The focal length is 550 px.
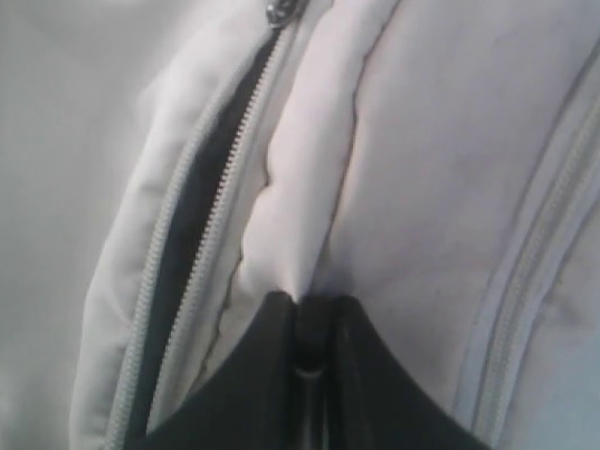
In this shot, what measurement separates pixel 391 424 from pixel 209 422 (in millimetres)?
23

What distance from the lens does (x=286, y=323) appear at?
0.329ft

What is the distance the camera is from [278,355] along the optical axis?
0.295 ft

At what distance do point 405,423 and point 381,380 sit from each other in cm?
1.1

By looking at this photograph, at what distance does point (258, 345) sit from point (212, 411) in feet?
0.06

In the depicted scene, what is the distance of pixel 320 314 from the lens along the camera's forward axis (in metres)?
0.11

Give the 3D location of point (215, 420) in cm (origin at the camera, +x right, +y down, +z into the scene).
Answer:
(-1.1, 2.5, 7.3)

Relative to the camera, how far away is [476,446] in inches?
2.71

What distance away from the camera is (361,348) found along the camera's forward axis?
3.72 inches

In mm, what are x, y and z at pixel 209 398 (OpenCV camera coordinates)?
(-13, 24, 79)

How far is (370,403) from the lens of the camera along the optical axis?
0.08 m

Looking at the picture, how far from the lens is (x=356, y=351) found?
0.298 feet

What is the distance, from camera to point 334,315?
0.10 metres

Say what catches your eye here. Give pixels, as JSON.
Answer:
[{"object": "limp bag", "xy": [459, 115]}]
